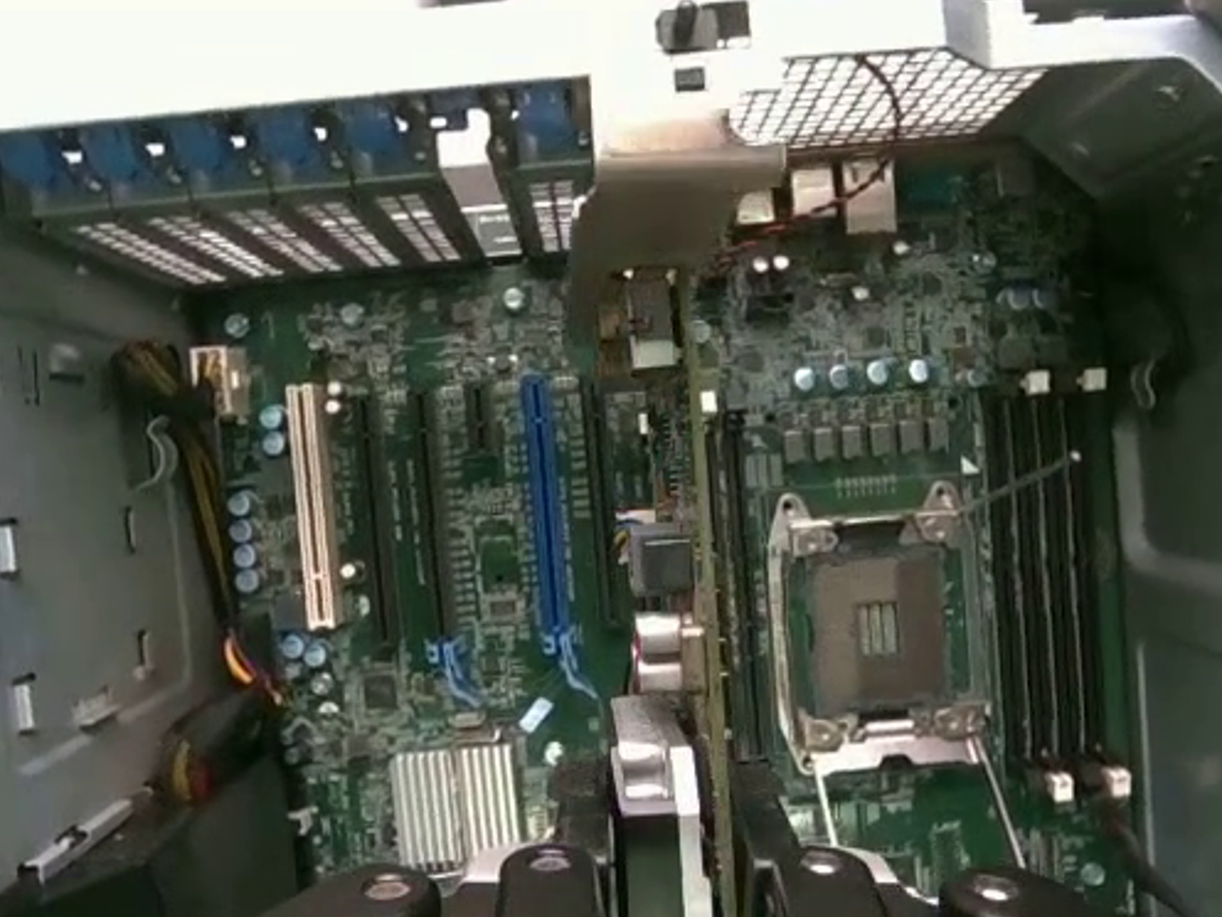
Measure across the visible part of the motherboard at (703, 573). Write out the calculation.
Physical size ≈ 30.9 cm
Edge pixels: (268, 626), (1112, 525)
Size in the image = √((1112 - 268)² + (626 - 525)²) = 850 px
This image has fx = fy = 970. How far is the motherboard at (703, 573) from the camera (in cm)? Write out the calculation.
Distance = focal length × physical size / size in the image = 970 × 30.9 / 850 = 35.3 cm
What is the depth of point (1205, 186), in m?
0.278
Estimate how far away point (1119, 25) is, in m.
0.216
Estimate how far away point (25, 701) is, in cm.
23.3
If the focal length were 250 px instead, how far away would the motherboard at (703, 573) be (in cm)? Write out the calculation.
Distance = focal length × physical size / size in the image = 250 × 30.9 / 850 = 9.1 cm
